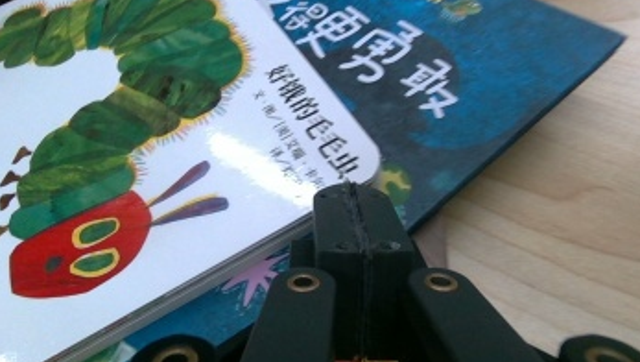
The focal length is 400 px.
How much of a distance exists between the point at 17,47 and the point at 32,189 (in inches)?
3.25

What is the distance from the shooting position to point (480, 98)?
0.445ft

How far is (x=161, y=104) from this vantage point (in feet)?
0.455

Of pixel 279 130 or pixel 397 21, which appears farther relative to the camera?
pixel 397 21

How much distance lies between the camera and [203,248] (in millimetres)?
109

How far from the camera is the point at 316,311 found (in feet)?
0.203

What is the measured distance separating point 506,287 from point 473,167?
0.137 ft

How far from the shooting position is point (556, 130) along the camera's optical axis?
0.158m

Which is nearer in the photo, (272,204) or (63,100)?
(272,204)

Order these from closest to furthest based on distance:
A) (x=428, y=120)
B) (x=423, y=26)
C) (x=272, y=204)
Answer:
(x=272, y=204) < (x=428, y=120) < (x=423, y=26)

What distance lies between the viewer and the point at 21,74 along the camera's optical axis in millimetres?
160

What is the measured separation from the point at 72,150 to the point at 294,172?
78 millimetres

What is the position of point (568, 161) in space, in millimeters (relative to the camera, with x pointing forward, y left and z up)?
(149, -92, 7)

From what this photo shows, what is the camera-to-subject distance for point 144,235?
0.373ft

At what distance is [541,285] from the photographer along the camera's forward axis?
128 mm

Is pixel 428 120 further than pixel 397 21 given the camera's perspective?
No

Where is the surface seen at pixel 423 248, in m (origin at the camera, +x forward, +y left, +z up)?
(0.119, -0.031, -0.020)

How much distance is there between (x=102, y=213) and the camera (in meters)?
0.119

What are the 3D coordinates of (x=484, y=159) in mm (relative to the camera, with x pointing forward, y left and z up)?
(123, -50, 6)

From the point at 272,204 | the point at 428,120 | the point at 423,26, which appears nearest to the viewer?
the point at 272,204

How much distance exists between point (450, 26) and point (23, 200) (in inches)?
6.41

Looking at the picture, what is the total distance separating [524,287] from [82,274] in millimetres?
134

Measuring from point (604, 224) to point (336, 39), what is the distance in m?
0.117
